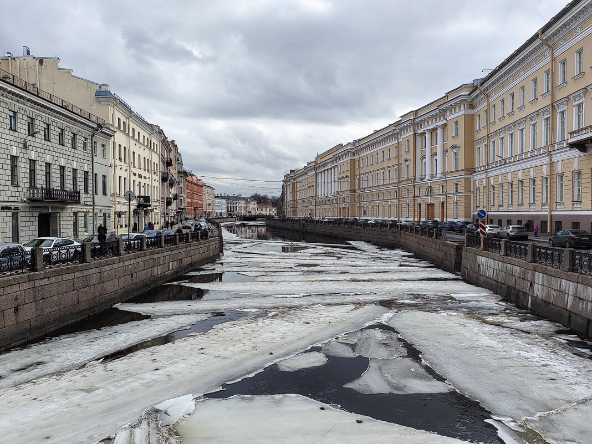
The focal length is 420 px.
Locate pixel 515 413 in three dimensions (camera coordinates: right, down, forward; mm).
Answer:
(3541, 3089, 6762)

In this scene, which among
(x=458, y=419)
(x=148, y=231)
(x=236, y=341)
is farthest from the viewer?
(x=148, y=231)

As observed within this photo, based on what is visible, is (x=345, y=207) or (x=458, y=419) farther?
(x=345, y=207)

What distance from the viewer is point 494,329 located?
11375 millimetres

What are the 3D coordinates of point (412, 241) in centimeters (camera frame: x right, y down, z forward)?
(945, 157, 3391)

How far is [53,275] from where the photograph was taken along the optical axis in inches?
468

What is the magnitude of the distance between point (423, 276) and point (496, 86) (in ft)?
75.8

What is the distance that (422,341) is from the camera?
34.1ft

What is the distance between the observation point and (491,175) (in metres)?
36.5

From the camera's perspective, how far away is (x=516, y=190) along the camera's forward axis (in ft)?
104

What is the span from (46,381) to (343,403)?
5743 mm

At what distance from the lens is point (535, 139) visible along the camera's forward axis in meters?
29.2

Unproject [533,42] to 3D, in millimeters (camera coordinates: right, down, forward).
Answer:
(15825, -11966, 27891)

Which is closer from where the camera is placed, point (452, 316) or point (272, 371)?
point (272, 371)

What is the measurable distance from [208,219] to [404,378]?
6702 cm

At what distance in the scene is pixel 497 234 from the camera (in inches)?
1075

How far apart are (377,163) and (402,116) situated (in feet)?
36.6

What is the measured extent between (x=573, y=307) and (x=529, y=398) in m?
5.16

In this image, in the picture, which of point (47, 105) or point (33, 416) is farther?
point (47, 105)

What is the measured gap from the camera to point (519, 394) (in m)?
7.39

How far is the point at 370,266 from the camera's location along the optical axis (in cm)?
2453

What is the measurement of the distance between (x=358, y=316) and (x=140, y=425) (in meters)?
7.77

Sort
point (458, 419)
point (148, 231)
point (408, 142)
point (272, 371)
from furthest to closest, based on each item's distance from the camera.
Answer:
point (408, 142)
point (148, 231)
point (272, 371)
point (458, 419)
